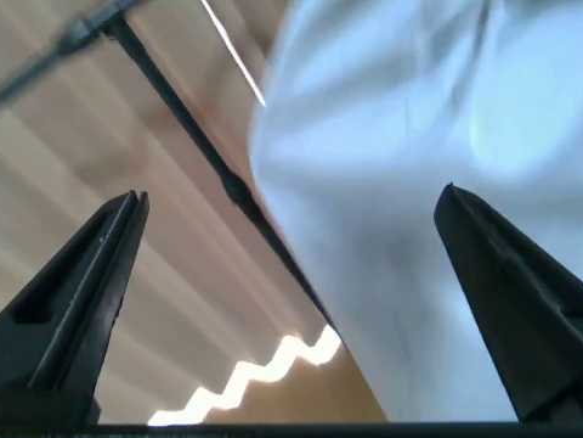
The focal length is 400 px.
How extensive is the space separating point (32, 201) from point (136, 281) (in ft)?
1.045

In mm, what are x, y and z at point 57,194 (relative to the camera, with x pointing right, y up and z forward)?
(-480, 52, 771)

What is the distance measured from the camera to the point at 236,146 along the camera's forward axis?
0.864 meters

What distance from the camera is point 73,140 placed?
0.719 m

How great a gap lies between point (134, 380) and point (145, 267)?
475 millimetres

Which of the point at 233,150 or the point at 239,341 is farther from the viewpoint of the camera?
the point at 239,341

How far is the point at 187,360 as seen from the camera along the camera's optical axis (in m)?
1.231

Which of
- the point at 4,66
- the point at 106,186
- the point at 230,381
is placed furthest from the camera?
the point at 230,381

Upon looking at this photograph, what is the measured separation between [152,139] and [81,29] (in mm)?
351

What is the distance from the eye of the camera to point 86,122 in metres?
0.712

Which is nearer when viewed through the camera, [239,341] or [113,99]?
[113,99]

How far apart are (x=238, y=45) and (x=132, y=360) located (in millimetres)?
932

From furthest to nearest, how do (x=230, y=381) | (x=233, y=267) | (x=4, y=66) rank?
(x=230, y=381) > (x=233, y=267) > (x=4, y=66)

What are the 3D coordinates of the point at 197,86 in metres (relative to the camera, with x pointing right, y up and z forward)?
(-0.185, 0.257, 0.755)

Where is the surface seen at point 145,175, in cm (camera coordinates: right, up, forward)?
(-31.5, 9.3, 82.4)

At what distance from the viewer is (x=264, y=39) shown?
0.734m

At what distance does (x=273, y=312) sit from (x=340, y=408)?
341 mm

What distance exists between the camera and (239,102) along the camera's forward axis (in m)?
0.797

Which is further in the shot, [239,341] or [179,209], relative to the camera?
[239,341]

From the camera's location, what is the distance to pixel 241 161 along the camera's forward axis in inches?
34.75

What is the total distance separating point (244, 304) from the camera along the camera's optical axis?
118.9 centimetres

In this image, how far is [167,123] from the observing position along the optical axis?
77.8 cm

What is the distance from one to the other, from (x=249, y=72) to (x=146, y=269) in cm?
53.6
